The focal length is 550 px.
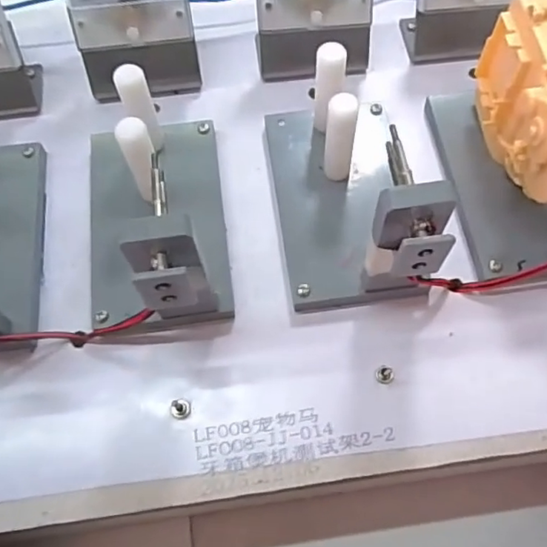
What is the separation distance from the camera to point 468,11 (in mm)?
323

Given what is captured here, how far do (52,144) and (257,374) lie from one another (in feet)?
0.597

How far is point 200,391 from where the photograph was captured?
26.0cm

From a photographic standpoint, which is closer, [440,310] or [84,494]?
[84,494]

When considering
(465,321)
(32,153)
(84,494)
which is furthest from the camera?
(32,153)

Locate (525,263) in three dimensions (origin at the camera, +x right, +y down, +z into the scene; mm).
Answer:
(127, -4, 276)

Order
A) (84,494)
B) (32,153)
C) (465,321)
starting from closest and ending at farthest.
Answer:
(84,494) < (465,321) < (32,153)

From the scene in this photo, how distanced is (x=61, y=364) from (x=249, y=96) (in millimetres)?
189

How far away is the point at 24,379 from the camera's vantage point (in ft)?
0.872

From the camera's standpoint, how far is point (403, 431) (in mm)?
250

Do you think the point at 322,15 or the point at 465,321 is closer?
the point at 465,321

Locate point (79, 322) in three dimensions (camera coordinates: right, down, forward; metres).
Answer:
(-0.096, 0.025, 0.277)

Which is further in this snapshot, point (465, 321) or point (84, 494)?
point (465, 321)

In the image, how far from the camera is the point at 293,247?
0.282 metres

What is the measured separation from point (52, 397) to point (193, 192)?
0.128 meters

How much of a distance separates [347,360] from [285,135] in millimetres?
132

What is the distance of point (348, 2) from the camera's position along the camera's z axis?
314mm

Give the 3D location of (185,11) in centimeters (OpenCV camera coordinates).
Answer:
(-4.7, -14.0, 31.0)

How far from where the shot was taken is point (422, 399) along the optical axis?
0.257 m

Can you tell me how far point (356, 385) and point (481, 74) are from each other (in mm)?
179

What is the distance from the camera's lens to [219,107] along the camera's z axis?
0.339m

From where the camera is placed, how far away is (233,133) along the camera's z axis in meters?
0.327

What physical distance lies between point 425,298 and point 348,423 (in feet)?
0.248
